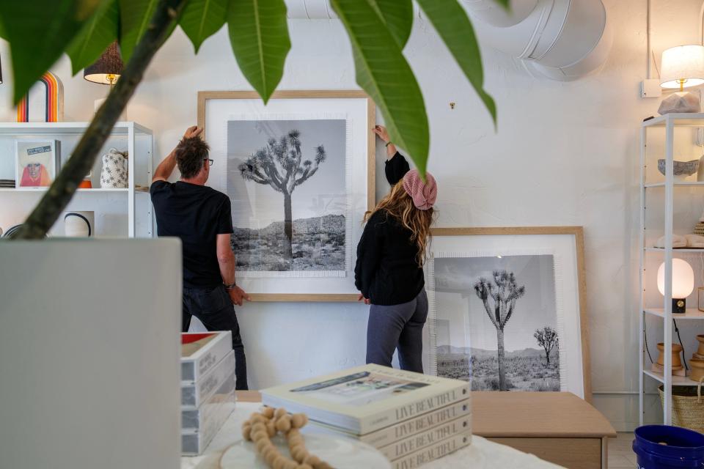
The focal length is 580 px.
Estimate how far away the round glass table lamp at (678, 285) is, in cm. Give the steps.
Edge pixels: (675, 258), (675, 313)
True size ≈ 31.6 cm
Size in pixels = 313 − 258 = 55 px
Distance = focal length × true size ÷ size in pixels = 580 × 31.6 ÷ 55 = 333.2 cm
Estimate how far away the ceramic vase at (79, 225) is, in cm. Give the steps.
Edge pixels: (63, 223), (94, 223)
True size ≈ 17.6 cm
Size in pixels = 94 − 63 = 31 px
Distance = focal length × true size ÷ size in pixels = 580 × 17.6 ÷ 31 = 329.3 cm
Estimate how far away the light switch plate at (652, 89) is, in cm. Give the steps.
Edge pixels: (640, 88), (661, 88)
True size ≈ 13.2 cm
Size in pixels = 661 − 640 = 21 px
Distance = focal length × true size ÷ size in pixels = 580 × 13.2 ÷ 21 = 364.6 cm
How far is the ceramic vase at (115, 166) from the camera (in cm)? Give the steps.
Edge pixels: (114, 148), (114, 188)
True size ≈ 23.2 cm
Size in pixels = 188 − 148 = 40 px
Distance = focal length × true size ÷ size in pixels = 580 × 23.2 ÷ 40 = 336.4 cm
